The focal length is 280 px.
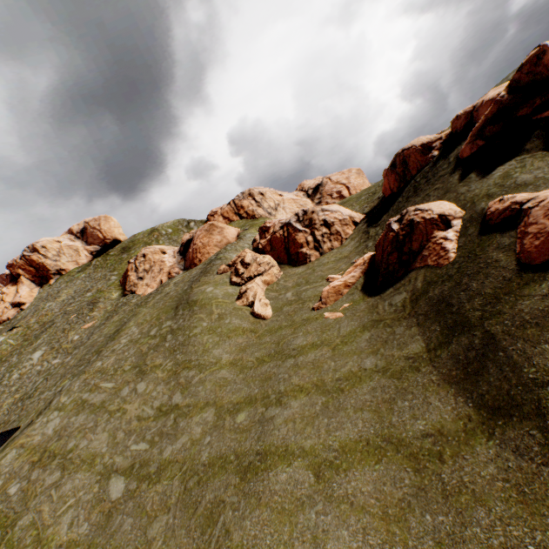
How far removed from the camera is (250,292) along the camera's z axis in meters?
24.7

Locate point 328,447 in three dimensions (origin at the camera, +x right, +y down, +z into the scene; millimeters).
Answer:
(1824, 5872, 9476)

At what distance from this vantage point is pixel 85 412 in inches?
748

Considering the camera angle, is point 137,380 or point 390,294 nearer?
point 390,294

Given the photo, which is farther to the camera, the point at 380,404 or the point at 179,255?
the point at 179,255

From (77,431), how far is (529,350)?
23.2m

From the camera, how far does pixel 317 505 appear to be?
801 centimetres

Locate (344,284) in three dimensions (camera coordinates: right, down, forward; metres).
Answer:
(4.83, 0.71, 19.18)

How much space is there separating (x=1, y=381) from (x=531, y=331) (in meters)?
48.8

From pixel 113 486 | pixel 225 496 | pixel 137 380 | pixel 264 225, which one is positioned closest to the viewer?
pixel 225 496

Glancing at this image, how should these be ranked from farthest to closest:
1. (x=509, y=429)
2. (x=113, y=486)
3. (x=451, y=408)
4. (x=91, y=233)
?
(x=91, y=233) → (x=113, y=486) → (x=451, y=408) → (x=509, y=429)

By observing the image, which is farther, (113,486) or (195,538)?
(113,486)

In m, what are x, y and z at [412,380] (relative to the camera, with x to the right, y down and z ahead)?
(4.87, 3.73, 9.85)

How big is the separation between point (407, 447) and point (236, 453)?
670cm

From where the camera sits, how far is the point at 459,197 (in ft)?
49.8

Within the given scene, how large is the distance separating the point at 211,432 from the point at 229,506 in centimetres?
426

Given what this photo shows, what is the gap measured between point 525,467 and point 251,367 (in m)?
12.6

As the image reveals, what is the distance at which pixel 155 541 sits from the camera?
391 inches

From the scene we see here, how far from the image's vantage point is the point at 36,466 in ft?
53.3

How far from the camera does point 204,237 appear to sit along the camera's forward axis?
39.1 meters

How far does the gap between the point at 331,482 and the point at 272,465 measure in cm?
232

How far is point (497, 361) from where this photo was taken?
8.02m

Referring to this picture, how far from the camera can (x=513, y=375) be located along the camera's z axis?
7443 millimetres
